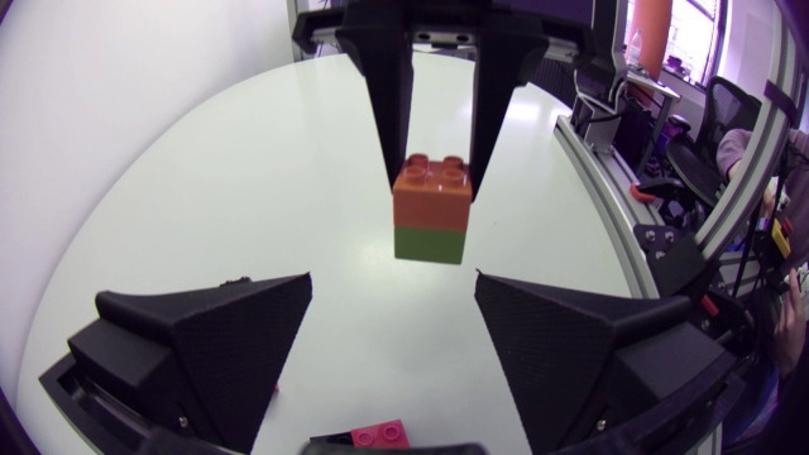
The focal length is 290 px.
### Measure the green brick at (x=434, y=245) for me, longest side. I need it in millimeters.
30

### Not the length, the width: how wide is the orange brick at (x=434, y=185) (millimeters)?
30

